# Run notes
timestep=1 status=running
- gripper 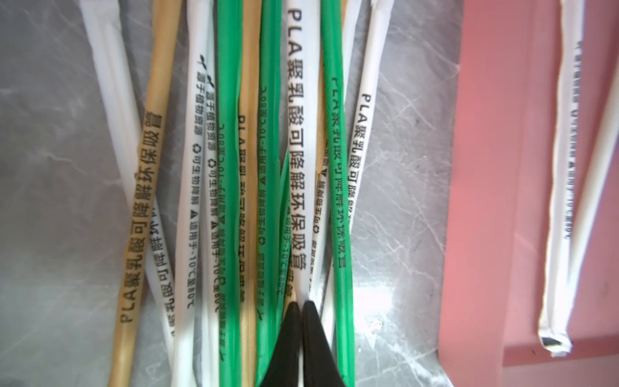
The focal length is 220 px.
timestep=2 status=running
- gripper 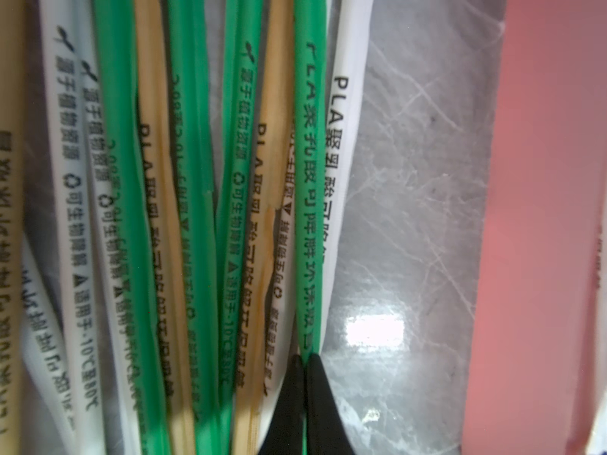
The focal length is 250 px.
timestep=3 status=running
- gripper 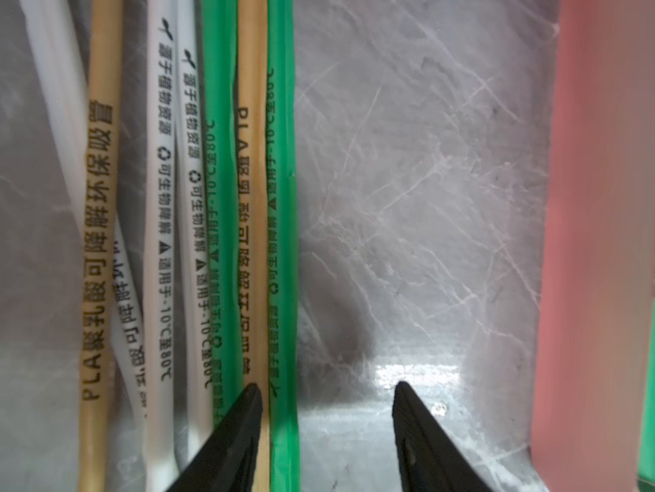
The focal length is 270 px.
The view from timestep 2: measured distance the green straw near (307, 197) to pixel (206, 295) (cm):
4.8
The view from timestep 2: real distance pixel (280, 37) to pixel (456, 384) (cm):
14.6
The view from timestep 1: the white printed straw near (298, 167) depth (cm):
9.9
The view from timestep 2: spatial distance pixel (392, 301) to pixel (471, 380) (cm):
5.3
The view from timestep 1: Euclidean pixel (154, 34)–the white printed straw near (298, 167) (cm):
8.6
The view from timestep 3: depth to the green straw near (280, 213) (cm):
10.1
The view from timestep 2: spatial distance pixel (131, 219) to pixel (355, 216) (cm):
7.6
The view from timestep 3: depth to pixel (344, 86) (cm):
10.3
